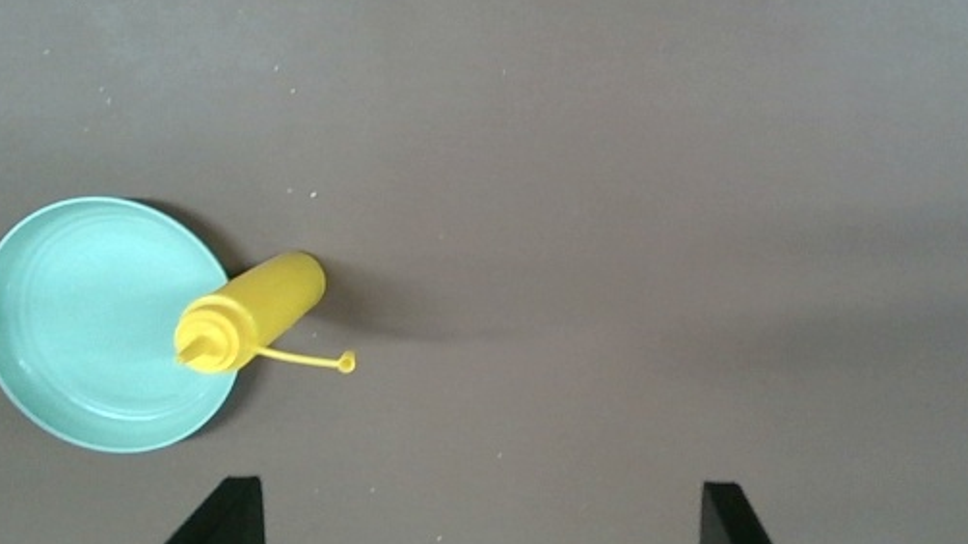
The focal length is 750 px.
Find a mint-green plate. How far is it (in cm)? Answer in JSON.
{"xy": [91, 280], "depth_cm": 56.8}
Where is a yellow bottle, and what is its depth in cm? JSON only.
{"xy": [228, 328], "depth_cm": 42.3}
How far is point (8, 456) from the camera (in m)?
0.60
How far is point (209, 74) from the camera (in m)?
0.54
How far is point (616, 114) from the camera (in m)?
0.54
